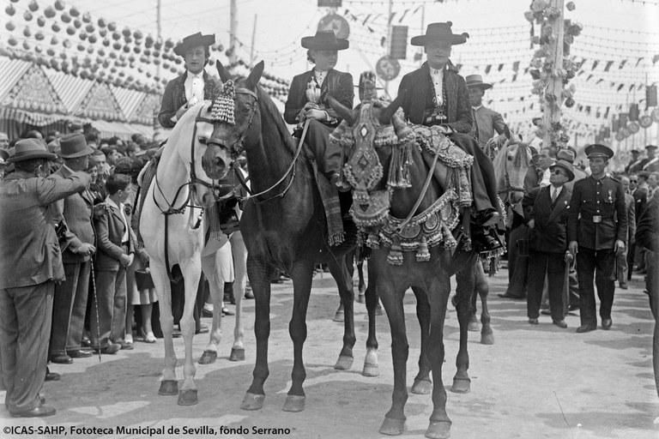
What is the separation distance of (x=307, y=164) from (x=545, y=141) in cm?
1148

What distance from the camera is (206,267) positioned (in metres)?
8.06

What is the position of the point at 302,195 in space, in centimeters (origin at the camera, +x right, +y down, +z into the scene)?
(-24, -22, 631)

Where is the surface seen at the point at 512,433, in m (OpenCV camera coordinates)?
(1.45, 1.69, 5.61)

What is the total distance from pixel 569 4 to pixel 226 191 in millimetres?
11846

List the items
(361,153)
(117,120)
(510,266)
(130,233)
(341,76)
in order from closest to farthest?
1. (361,153)
2. (341,76)
3. (130,233)
4. (510,266)
5. (117,120)

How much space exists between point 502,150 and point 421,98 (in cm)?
423

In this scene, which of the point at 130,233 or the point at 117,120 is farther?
the point at 117,120

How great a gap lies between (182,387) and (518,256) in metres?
8.01

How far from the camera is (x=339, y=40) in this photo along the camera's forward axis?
7492mm

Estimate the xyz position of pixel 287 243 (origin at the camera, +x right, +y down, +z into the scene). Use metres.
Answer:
(-0.36, 0.21, 6.21)

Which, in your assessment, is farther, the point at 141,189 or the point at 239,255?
the point at 239,255

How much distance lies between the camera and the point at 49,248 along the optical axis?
5.80m

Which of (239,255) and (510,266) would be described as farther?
(510,266)

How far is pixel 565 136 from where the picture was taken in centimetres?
1631

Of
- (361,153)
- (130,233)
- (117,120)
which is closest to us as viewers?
(361,153)

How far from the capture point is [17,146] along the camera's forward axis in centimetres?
579

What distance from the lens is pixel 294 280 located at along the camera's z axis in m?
6.29

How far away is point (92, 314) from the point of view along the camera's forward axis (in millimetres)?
8461

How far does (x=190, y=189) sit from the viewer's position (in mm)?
6785

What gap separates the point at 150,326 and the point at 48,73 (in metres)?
16.3

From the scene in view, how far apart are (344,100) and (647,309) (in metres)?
7.67

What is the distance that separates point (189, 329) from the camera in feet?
22.0
